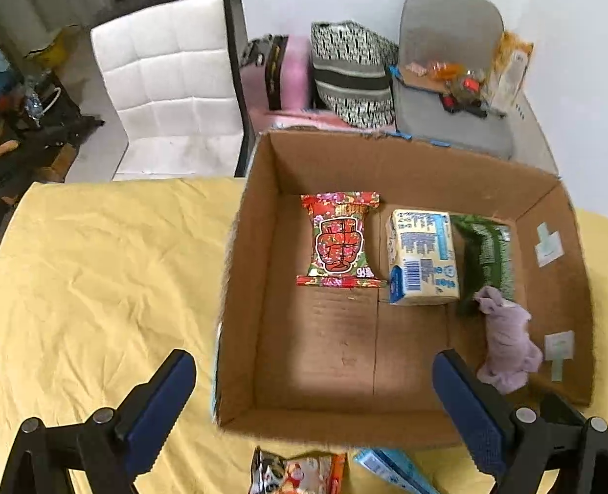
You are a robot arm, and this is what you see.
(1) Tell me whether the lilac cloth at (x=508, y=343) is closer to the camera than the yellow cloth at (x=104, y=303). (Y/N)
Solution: Y
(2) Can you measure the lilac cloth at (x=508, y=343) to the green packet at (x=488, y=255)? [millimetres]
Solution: 107
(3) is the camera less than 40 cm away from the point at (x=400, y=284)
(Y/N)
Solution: Y
